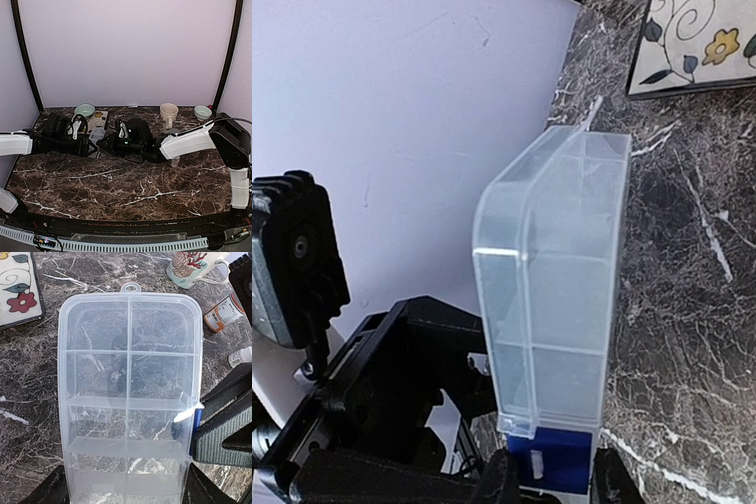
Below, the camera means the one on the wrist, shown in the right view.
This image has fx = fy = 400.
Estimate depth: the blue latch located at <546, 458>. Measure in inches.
Approx. 3 in.
